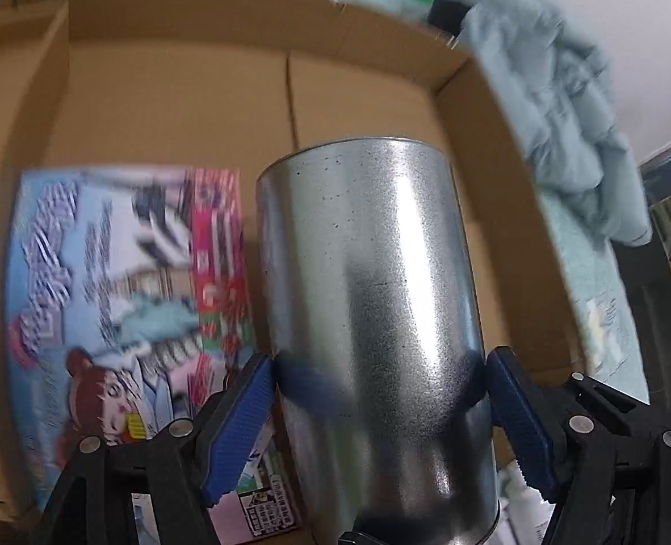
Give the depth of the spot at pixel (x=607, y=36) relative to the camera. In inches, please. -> 28.5 in
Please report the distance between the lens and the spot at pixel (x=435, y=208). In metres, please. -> 0.110 m
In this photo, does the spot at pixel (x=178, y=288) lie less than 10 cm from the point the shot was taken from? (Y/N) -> N
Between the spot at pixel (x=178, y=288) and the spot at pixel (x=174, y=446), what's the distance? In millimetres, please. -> 132 mm
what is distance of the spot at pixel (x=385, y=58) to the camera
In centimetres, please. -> 32.9 cm
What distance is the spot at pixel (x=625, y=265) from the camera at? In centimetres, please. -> 200.8 cm
